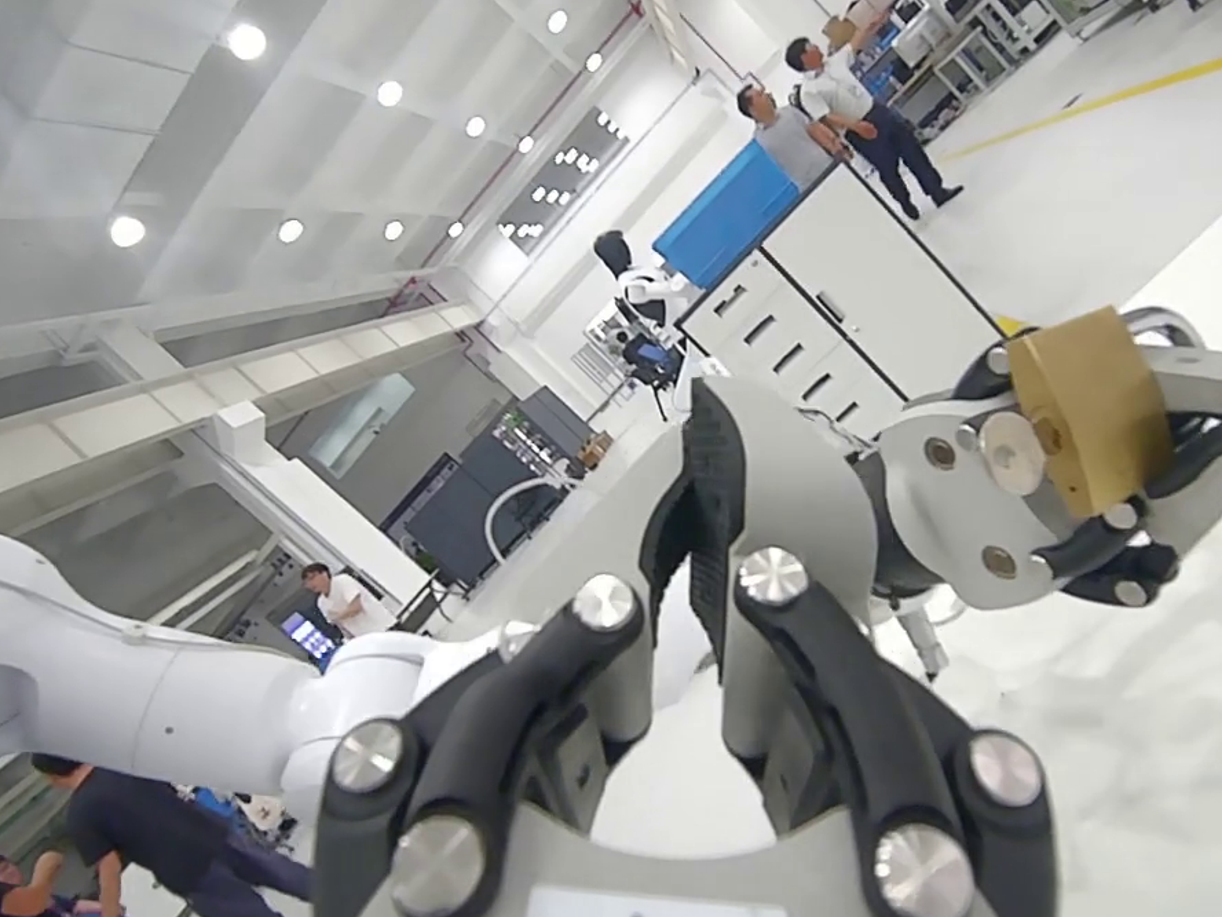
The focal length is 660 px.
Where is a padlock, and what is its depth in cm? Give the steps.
Position in the image: (1091, 413)
Opposite edges: (1059, 323), (1132, 496)
Span in the image = sqrt((1132 - 1059)^2 + (496 - 323)^2) = 188 px
Actual span ≈ 4.7 cm
Depth = focal length * actual span / span in the image = 660 * 4.7 / 188 = 16.5 cm
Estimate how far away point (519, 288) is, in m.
6.069
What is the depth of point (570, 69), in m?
5.795
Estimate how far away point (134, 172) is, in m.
3.262
